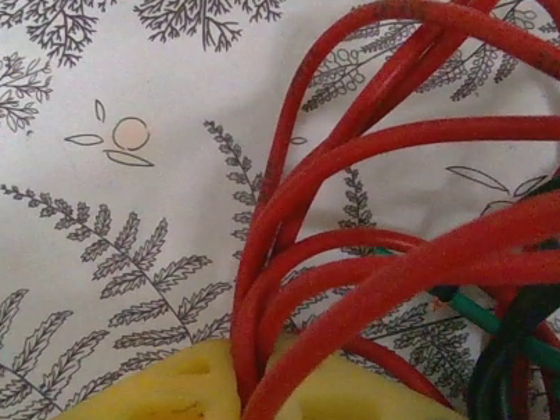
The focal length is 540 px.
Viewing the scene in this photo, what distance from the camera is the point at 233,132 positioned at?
106 millimetres

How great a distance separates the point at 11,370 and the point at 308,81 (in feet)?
0.26

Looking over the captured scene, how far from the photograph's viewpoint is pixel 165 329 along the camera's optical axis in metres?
0.10

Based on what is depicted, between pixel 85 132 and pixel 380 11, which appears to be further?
pixel 85 132

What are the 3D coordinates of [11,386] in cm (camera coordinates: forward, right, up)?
(9.8, -4.9, -3.2)

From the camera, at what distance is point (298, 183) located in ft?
0.28

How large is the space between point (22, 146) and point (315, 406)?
0.08 meters

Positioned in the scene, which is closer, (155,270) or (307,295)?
(307,295)

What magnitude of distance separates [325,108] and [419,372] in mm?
51

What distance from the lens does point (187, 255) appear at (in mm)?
102

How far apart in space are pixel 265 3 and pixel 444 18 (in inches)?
1.93

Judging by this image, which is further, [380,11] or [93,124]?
[93,124]

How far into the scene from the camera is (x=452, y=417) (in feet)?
0.23

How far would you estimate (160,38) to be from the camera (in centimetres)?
11.0

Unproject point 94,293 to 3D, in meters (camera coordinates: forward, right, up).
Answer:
(0.101, -0.035, -0.016)

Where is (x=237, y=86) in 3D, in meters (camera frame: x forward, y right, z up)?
(0.108, -0.009, 0.025)

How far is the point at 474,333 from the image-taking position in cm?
9.9

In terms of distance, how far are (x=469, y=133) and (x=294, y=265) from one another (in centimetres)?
3.3

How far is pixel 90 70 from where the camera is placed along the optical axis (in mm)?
109

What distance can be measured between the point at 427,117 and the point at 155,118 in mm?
54

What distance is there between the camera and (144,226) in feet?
0.34
